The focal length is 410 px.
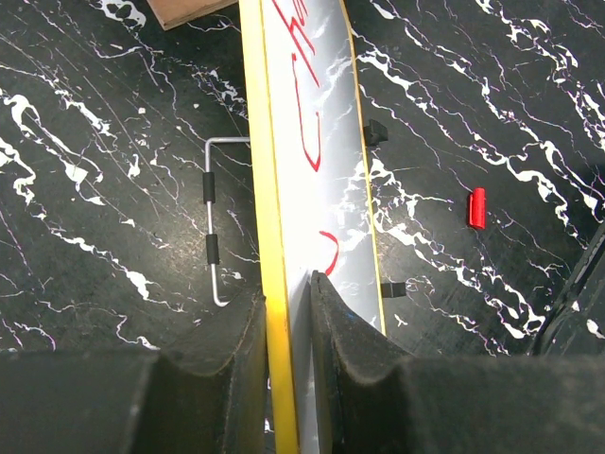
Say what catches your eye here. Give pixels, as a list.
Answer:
- bent wire stand (210, 218)

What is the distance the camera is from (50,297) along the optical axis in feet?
1.09

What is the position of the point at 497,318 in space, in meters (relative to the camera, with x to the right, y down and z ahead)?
(0.201, 0.094, 0.421)

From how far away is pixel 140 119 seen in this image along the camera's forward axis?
367 millimetres

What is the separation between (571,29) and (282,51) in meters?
0.51

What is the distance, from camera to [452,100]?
0.44 m

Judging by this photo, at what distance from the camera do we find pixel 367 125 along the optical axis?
0.41 m

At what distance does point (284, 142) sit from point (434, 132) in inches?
13.48

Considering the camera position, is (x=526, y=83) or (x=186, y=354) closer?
(x=186, y=354)

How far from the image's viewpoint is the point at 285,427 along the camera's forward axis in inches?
4.52

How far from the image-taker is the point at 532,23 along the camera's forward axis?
47.7 centimetres

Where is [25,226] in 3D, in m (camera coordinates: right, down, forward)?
(-0.232, 0.000, 0.336)

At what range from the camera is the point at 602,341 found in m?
0.44

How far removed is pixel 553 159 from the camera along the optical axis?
460mm

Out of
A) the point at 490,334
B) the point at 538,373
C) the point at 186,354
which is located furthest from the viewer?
the point at 490,334

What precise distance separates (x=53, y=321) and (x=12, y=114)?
0.18m

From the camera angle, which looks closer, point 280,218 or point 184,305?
point 280,218
